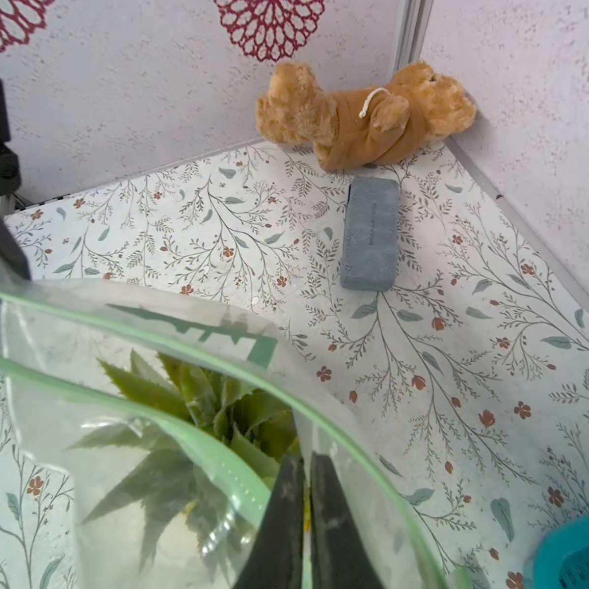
(1) Which of the plush toy or the grey block at <371, 226> sits with a smaller gap to the image's lower border?
Solution: the grey block
(2) If the gripper moved sideways into the plush toy, which side of the gripper, left or right, would trail behind the contact, as the camera sees it?
Solution: left
